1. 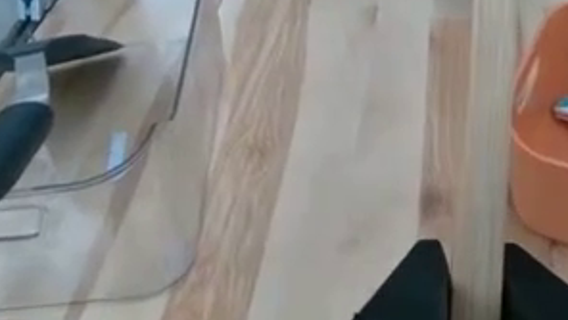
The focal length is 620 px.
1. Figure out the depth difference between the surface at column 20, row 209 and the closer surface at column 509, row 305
about 209 millimetres
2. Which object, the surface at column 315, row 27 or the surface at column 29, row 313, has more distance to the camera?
the surface at column 315, row 27
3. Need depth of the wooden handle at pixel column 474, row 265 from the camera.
about 84 millimetres
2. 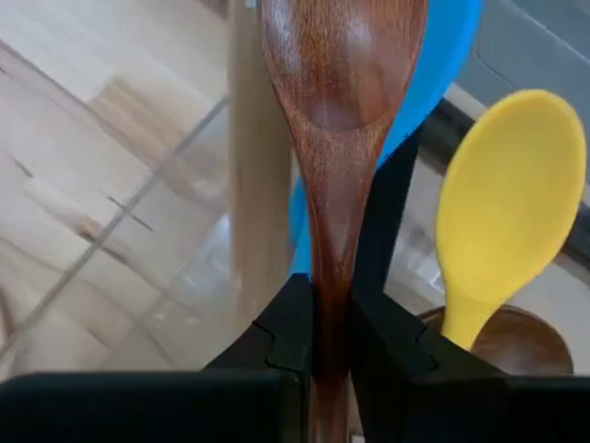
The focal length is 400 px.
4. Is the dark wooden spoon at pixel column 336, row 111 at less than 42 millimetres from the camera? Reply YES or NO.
NO
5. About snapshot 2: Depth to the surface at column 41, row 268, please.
about 195 millimetres
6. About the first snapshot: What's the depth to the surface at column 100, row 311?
about 359 millimetres
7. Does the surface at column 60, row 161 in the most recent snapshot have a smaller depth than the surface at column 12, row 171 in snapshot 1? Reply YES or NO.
YES
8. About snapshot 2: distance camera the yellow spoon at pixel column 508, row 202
about 130 millimetres
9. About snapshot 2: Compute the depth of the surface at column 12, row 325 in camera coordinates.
about 189 millimetres
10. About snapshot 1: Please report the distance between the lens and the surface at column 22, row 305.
about 364 millimetres
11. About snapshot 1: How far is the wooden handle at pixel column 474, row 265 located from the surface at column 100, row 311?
about 308 millimetres
